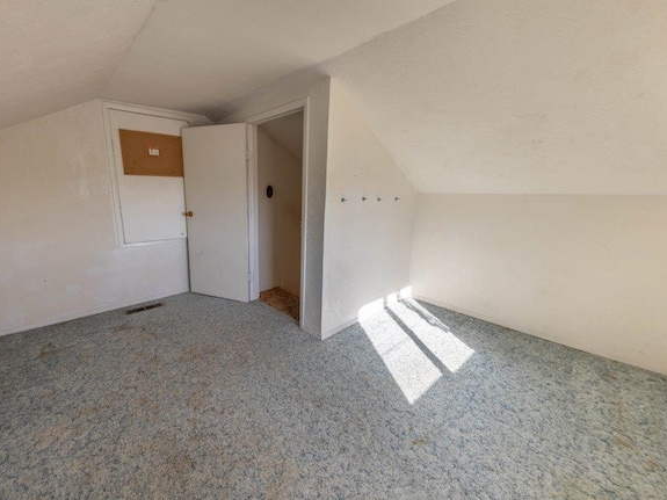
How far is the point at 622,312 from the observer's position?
215cm

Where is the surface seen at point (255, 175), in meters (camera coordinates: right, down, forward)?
(-0.83, -0.79, 2.85)

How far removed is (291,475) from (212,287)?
234 cm

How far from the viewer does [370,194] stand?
2.50 meters

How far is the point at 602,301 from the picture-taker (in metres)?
2.21

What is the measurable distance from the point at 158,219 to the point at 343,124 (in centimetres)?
227

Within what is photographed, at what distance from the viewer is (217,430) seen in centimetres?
140

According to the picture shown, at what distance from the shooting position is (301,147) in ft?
10.1

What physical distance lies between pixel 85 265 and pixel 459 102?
3.45 meters

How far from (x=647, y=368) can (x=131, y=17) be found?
390cm

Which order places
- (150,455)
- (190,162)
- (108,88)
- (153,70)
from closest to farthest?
(150,455)
(153,70)
(108,88)
(190,162)

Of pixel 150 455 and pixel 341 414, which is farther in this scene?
pixel 341 414

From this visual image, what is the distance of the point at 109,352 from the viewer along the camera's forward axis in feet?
6.62

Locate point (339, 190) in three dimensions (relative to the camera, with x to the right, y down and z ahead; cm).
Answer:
(4, -48, 219)

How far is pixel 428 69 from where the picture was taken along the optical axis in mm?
1629

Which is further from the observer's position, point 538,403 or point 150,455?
point 538,403

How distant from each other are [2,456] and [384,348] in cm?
219

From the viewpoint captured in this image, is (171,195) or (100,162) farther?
(171,195)

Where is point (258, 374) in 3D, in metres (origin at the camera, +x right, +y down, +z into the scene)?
(-0.52, 0.85, 1.85)

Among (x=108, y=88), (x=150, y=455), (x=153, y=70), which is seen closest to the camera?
(x=150, y=455)

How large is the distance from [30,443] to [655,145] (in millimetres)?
3685

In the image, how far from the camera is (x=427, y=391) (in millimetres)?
1762

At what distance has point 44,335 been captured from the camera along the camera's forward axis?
2.20 metres
